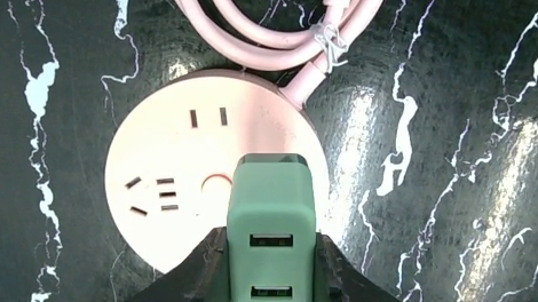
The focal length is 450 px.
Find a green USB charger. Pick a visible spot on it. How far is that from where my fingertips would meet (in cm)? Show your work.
Where the fingertips would meet: pixel (274, 243), depth ≈ 14.9 cm
Green USB charger: pixel (273, 216), depth ≈ 12.7 cm
Forward = object depth - fingertip depth = 12.7 - 14.9 = -2.2 cm
Right of the fingertips ≈ 0.0 cm
Down from the fingertips ≈ -1.0 cm
Straight-line distance = sqrt(forward^2 + right^2 + down^2) = sqrt((-2.2)^2 + 0.0^2 + (-1.0)^2) = 2.4 cm
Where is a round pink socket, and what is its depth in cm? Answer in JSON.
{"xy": [158, 182], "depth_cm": 19.7}
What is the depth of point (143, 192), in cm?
19.8
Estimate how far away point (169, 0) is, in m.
0.199
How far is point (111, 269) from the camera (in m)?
0.243
